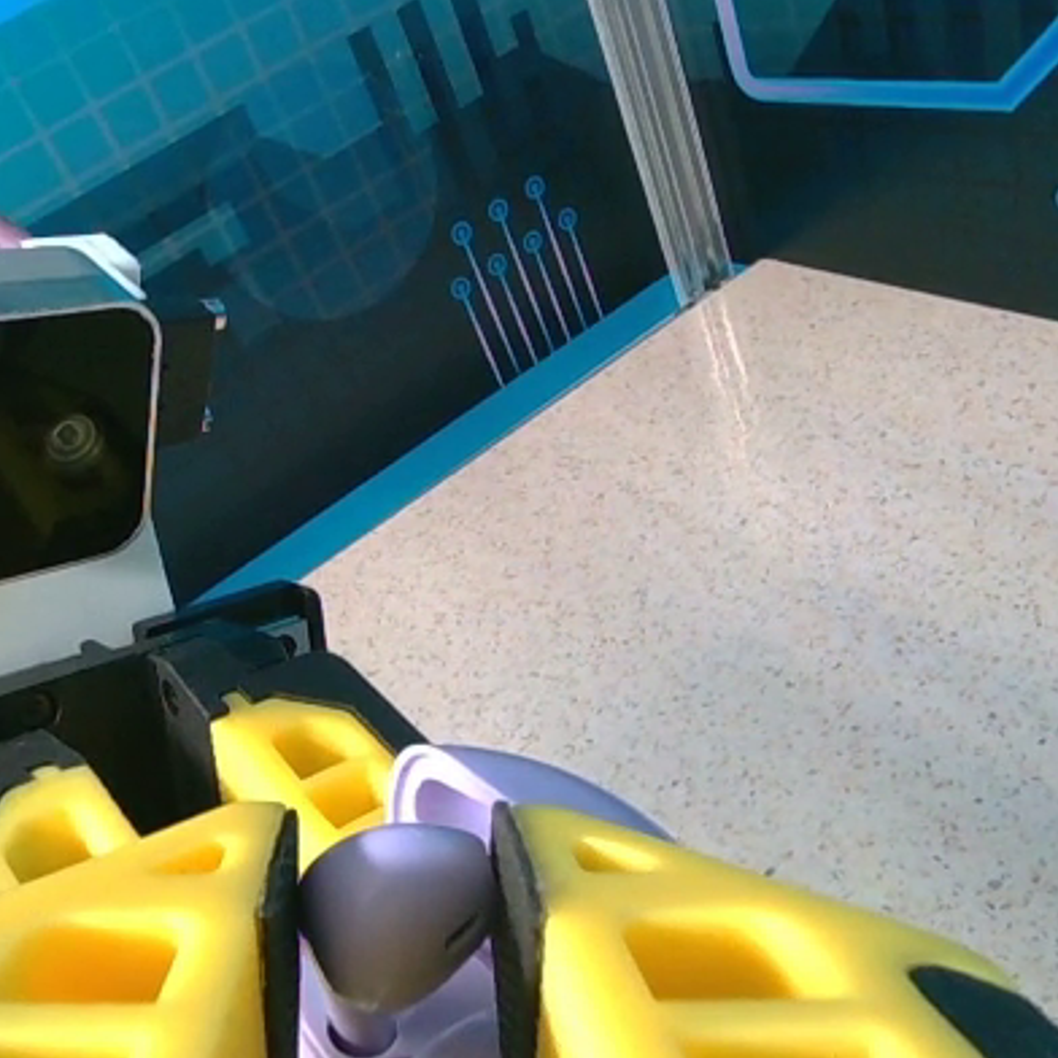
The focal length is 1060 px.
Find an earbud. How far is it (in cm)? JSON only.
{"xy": [398, 900], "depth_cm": 8.2}
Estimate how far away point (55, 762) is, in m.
0.140
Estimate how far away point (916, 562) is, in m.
0.558
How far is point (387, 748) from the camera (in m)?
0.149
